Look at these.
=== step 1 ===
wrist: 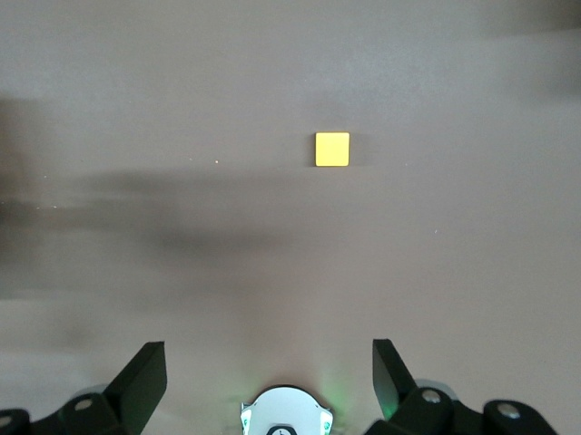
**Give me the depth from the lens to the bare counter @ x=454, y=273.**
about 62.0 cm

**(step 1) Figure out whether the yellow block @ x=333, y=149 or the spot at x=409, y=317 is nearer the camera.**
the yellow block @ x=333, y=149

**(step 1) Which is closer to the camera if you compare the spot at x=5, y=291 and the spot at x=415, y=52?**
the spot at x=415, y=52

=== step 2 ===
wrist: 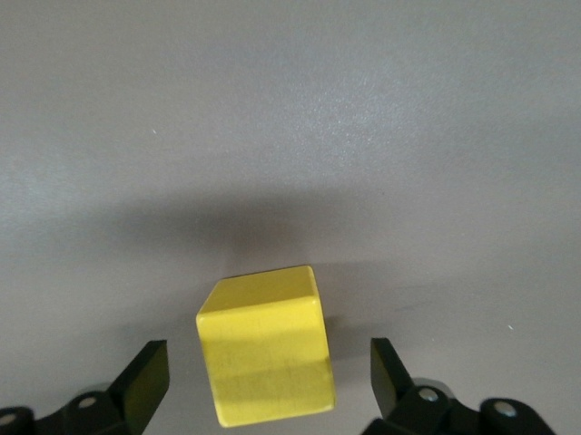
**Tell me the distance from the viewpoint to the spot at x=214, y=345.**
about 14.2 cm

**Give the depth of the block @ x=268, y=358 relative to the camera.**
about 14.3 cm

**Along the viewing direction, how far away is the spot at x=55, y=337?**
about 18.7 cm

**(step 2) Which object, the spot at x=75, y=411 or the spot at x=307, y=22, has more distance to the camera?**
the spot at x=307, y=22

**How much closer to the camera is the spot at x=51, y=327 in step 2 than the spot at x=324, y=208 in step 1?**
41.6 cm

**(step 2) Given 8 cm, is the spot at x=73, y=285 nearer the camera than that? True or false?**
false

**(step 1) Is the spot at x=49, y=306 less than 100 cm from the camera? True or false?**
true

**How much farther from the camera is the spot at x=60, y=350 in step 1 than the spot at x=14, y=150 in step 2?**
54.7 cm

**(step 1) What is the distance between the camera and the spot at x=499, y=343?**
about 65.4 cm

